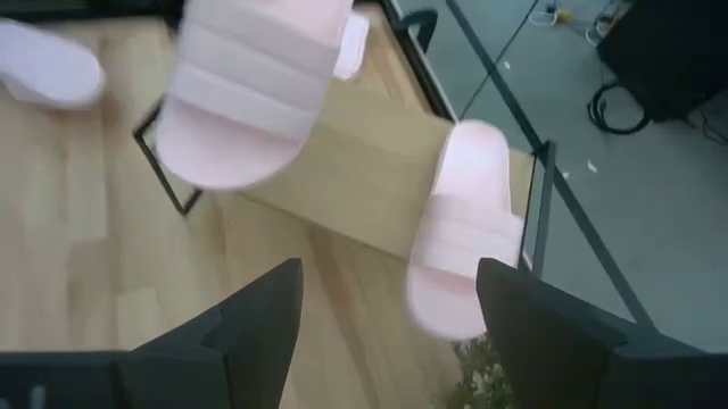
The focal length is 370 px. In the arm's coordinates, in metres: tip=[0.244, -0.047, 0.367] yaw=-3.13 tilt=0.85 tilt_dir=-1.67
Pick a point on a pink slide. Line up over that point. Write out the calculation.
Pink slide: at (471, 231)
Going straight down, the gripper lands at: (331, 368)
Offset right in the picture ≈ 0.109 m
Offset up in the picture ≈ 0.099 m
Picture right, in the arm's axes = (cos(yaw), sin(yaw)) = (cos(-3.13), sin(-3.13)) = (-1.000, -0.012)
Picture up, in the arm's axes = (-sin(yaw), cos(yaw)) = (0.012, -1.000)
Move = offset right · picture right + offset up · picture up = 0.109 · (-1.000, -0.012) + 0.099 · (0.012, -1.000) = (-0.108, -0.100) m
Goal = tip + move = (0.244, -0.047) + (-0.108, -0.100) = (0.136, -0.147) m
Length of the move = √((-0.108)² + (-0.100)²) = 0.147 m
Lined up before moving (within 0.02 m)? 0.147 ≥ 0.02, so no
